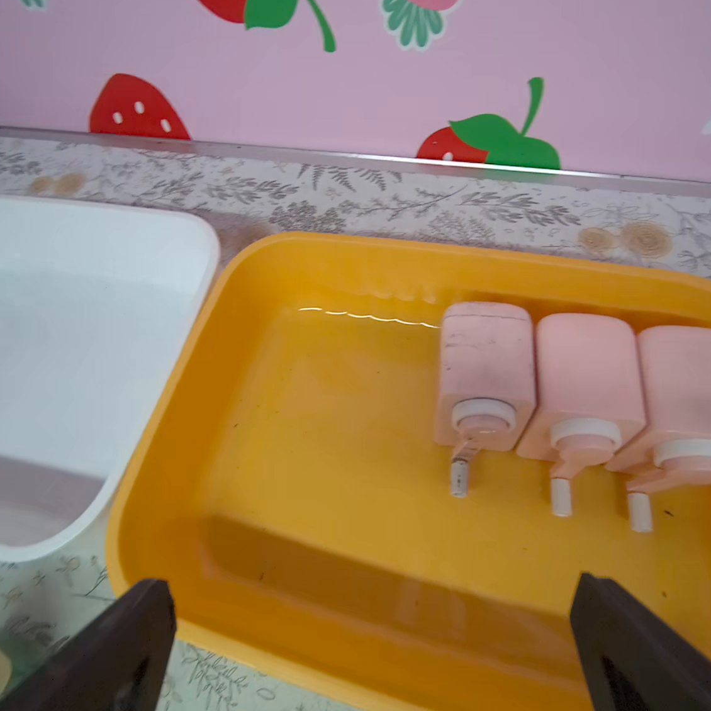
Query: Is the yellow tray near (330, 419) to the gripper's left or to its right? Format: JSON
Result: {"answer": "left"}
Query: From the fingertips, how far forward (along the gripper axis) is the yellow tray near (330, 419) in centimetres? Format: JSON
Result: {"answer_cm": 21.0}
